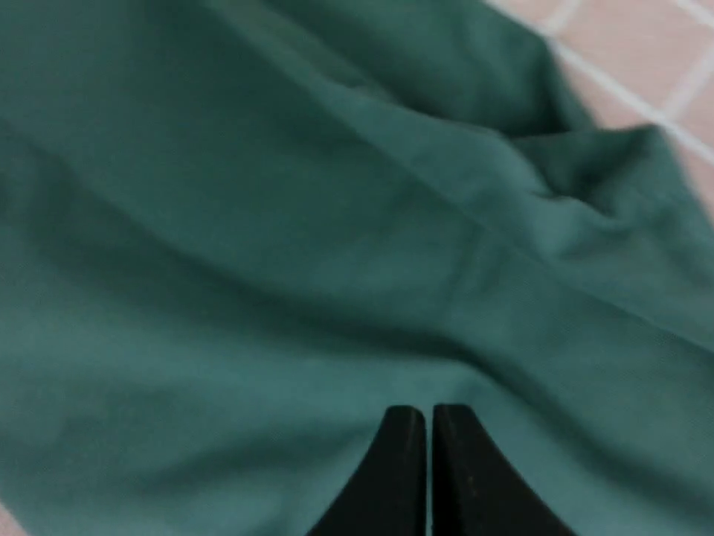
pixel (243, 338) observed depth:
8.4 inches.
real distance pixel (131, 316) to pixel (512, 55):
5.9 inches.
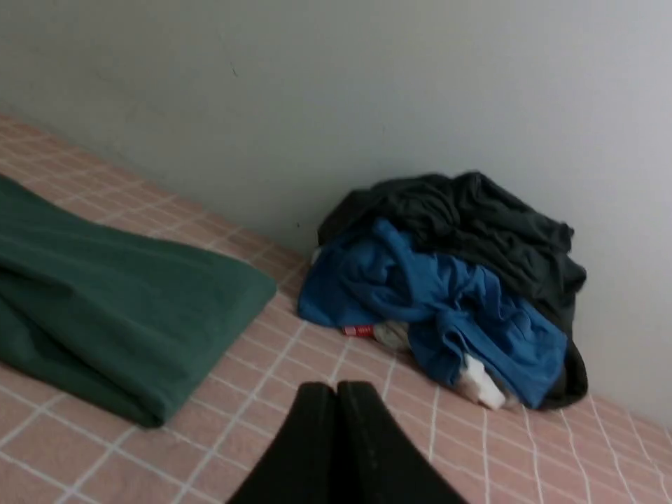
pixel (650, 295) observed depth:
29.0 inches.
real distance pixel (59, 381) to pixel (650, 295):
25.0 inches.
